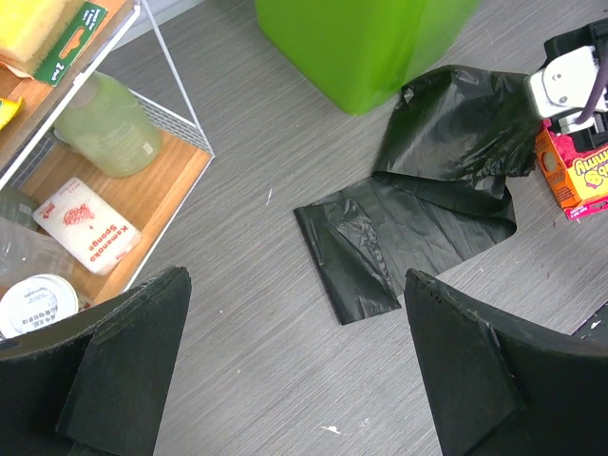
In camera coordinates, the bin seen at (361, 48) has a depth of 40.8 centimetres.
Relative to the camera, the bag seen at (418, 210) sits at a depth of 50.0 centimetres.
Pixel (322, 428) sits 42.6 centimetres from the camera.
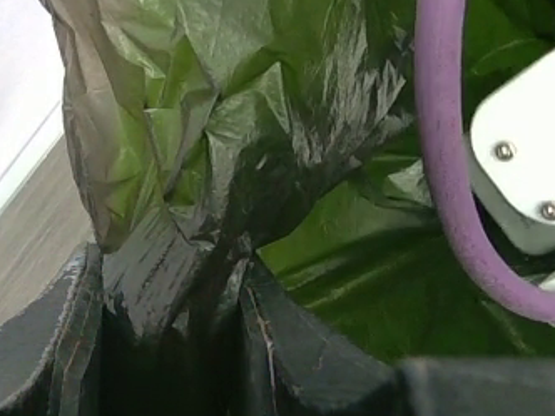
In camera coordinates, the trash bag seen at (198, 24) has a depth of 11.2 centimetres.
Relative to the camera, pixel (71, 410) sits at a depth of 7.8 centimetres.
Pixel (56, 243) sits 56.1 centimetres from the camera.
